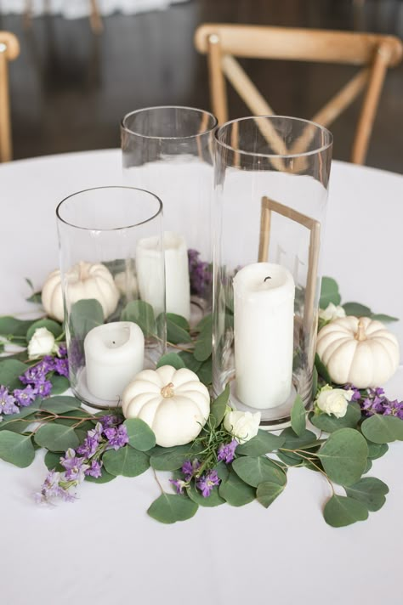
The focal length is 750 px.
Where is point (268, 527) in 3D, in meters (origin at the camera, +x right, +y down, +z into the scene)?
(0.07, 0.23, 0.78)

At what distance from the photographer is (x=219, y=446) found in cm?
85

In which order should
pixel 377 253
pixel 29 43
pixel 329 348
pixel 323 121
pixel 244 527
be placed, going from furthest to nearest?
pixel 29 43 → pixel 323 121 → pixel 377 253 → pixel 329 348 → pixel 244 527

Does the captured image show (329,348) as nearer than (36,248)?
Yes

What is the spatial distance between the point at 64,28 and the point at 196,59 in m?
1.23

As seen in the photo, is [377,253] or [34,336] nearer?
[34,336]

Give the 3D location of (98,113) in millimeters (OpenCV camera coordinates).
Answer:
(-563, -1032, 4090)

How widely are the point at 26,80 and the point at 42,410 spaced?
4.04 meters

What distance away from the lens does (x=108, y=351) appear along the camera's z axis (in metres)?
0.93

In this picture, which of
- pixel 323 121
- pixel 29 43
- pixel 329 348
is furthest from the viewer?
pixel 29 43

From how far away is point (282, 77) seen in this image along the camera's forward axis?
4727 millimetres

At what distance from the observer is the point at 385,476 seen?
0.85 m

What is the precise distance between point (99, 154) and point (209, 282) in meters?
0.63

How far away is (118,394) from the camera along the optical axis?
946 mm

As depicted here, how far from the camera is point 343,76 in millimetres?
4691

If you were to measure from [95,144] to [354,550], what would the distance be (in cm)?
319

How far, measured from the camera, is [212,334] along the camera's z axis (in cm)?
103

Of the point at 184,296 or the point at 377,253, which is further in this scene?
the point at 377,253

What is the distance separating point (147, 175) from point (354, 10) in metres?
5.35

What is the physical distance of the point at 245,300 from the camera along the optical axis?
0.86m

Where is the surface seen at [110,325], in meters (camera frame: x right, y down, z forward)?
(-0.12, 0.03, 0.97)

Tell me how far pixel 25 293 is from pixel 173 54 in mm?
4127

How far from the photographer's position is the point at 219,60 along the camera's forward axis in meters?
2.01
